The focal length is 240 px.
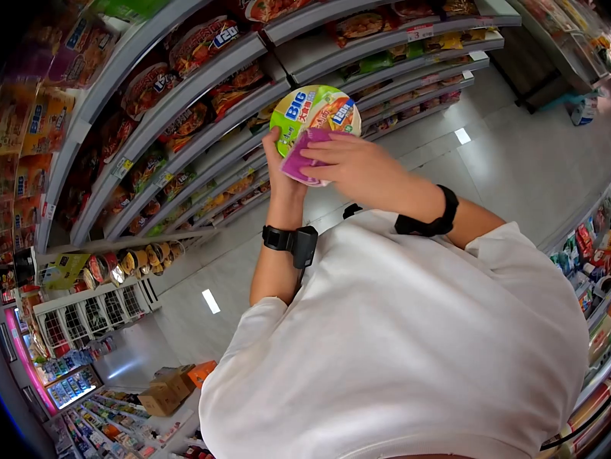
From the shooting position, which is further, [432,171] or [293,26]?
[432,171]

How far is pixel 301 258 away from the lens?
383 mm

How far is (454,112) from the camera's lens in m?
1.107

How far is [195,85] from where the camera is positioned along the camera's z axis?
0.349 meters

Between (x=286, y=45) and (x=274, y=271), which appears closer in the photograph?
(x=274, y=271)

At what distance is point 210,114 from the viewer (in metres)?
0.485

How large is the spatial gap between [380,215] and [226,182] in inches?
27.07

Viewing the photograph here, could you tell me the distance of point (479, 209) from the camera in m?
0.295

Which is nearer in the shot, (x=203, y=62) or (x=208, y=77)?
(x=203, y=62)

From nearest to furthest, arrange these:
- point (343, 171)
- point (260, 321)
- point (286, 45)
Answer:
point (343, 171) < point (260, 321) < point (286, 45)

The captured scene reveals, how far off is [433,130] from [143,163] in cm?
144.9

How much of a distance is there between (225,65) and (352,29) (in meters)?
0.296

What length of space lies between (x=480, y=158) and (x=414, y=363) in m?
1.486

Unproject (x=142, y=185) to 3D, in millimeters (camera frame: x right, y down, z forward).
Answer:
(-483, -128, 558)

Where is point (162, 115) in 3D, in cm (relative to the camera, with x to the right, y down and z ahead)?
(-29.5, -23.0, 36.9)

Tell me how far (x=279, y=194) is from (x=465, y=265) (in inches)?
11.21

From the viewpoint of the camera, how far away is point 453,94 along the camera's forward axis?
2.983 ft

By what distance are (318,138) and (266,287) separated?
0.262 meters

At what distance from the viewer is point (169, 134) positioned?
0.468 meters

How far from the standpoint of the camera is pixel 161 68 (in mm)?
288

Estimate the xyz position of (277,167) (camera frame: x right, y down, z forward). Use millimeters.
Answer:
(-45, -97, 359)

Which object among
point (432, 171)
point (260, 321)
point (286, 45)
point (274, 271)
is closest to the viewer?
point (260, 321)

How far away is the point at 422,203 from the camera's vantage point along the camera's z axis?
0.282m
